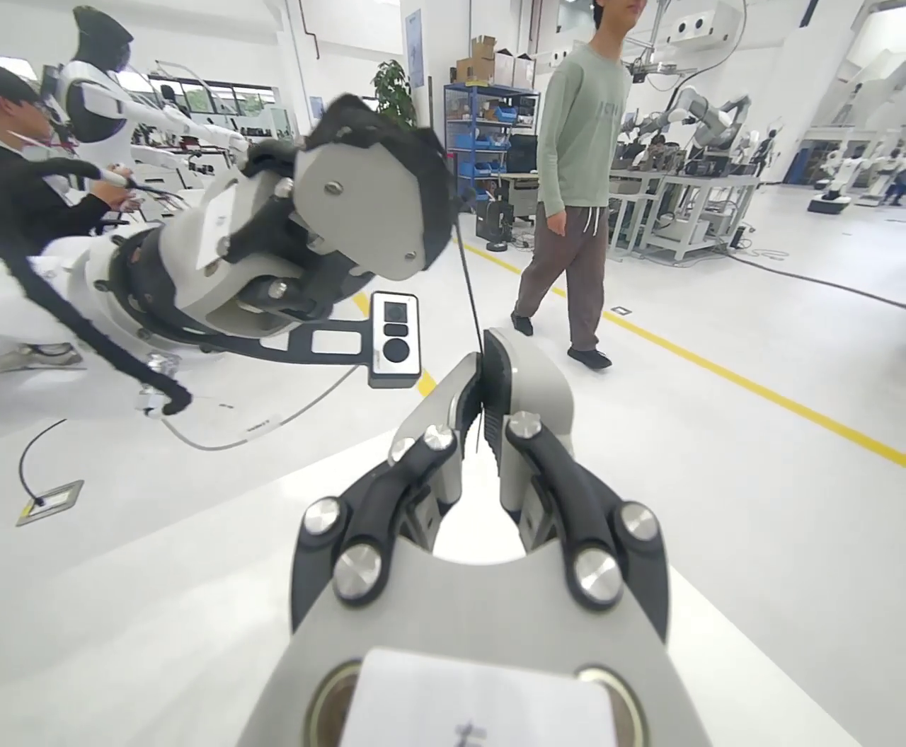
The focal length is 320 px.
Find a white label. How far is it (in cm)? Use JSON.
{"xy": [410, 699], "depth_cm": 4.2}
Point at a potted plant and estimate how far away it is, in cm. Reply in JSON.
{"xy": [391, 81], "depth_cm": 440.7}
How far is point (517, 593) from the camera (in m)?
0.055
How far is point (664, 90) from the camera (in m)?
3.464
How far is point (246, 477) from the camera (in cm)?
116.2
